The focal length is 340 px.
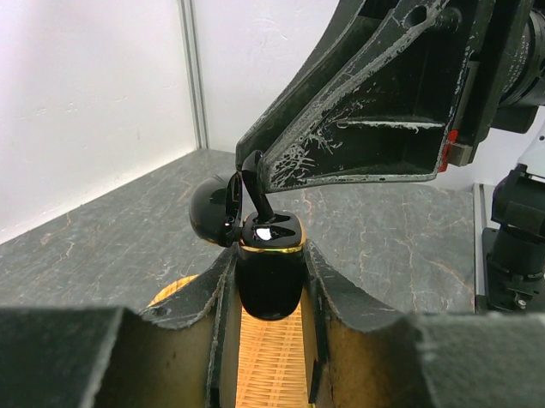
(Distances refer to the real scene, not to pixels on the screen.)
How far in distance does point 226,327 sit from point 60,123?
2.341 ft

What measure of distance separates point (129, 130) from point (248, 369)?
0.645 meters

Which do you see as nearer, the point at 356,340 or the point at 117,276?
the point at 356,340

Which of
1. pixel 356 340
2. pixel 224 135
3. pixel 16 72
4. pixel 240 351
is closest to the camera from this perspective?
pixel 356 340

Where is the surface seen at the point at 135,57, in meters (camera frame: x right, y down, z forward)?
(-0.310, -0.331, 0.761)

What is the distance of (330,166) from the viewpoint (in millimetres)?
135

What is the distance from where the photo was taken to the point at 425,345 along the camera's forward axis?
34 millimetres

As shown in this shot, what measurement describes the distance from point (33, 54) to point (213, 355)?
715 millimetres

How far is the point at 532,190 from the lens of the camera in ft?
1.279

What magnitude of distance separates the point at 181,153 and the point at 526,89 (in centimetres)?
88.8

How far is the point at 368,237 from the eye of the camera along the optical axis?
1.833 feet

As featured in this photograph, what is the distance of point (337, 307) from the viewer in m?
0.078

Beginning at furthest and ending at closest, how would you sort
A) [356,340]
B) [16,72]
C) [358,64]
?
[16,72]
[358,64]
[356,340]

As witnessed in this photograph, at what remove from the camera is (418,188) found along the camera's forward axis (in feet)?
2.346

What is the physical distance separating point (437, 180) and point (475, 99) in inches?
26.81

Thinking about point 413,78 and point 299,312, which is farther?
point 299,312

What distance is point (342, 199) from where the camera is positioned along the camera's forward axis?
0.678m

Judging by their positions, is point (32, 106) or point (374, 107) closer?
point (374, 107)

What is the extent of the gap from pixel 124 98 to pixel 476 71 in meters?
0.770

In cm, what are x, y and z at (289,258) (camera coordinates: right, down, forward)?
(0.6, 1.8, 10.8)

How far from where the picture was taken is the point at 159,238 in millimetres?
567

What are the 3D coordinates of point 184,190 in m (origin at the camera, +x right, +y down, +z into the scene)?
(-0.189, -0.029, 0.730)

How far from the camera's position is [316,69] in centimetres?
13.9
